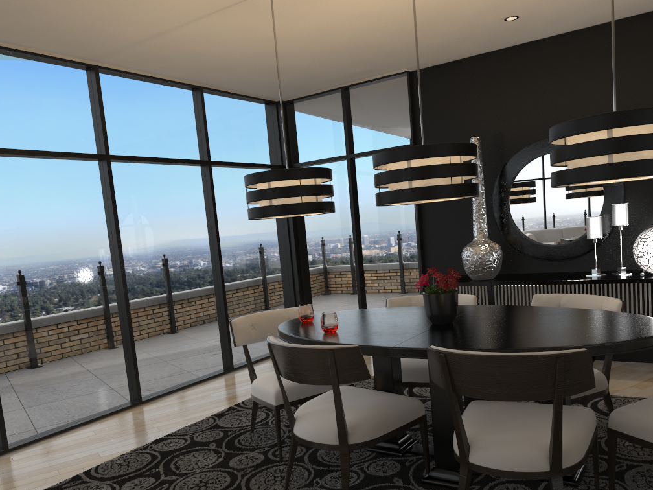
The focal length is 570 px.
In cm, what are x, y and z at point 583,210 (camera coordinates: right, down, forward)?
(215, -28, 485)

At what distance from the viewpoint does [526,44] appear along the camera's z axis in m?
5.05

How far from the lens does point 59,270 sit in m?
4.25

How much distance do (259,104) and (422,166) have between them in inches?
150

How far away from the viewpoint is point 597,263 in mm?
4818

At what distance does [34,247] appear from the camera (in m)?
4.11

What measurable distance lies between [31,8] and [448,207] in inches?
145

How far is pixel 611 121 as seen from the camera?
90.7 inches

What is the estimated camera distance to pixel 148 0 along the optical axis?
351 cm

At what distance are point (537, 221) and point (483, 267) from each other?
0.69 meters

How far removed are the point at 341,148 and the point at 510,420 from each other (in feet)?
13.7

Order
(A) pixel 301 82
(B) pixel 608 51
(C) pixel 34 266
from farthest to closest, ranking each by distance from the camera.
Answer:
(A) pixel 301 82
(B) pixel 608 51
(C) pixel 34 266

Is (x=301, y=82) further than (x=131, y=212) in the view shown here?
Yes

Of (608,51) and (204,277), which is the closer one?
(608,51)

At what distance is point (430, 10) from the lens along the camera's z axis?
4095 millimetres

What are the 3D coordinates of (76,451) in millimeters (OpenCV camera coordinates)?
(-1666, 1372, 3697)

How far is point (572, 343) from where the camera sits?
2312mm

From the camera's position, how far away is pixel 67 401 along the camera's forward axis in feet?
13.8

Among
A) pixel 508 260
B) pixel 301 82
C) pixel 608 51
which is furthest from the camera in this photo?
pixel 301 82

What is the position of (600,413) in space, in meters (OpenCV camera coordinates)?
(1.73, 1.06, 3.53)

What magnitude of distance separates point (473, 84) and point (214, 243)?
2.81 meters

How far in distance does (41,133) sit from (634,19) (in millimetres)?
4548

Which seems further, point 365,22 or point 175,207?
point 175,207
